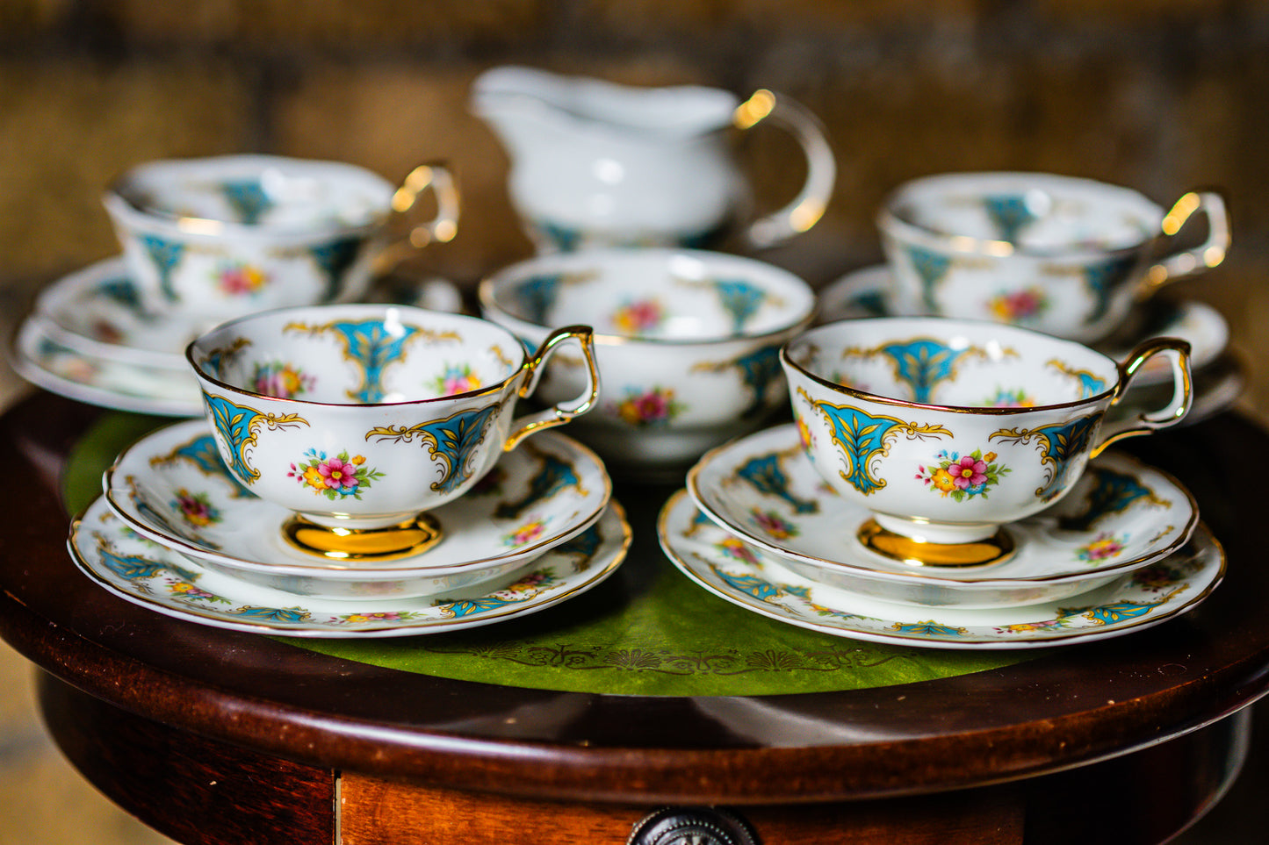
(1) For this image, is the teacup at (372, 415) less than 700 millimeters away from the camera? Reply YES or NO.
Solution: YES
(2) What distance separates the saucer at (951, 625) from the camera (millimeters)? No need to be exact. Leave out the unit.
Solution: 549
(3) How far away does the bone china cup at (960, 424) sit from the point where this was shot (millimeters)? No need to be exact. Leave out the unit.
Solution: 556
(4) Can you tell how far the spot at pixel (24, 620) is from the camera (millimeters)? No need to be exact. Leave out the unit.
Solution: 556
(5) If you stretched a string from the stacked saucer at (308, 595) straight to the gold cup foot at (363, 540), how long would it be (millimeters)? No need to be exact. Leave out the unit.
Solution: 34
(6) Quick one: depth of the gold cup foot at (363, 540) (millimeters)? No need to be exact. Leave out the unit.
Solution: 582
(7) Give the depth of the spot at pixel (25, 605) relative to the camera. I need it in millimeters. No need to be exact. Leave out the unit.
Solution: 559
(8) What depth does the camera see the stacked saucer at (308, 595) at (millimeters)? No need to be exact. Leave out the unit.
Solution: 552
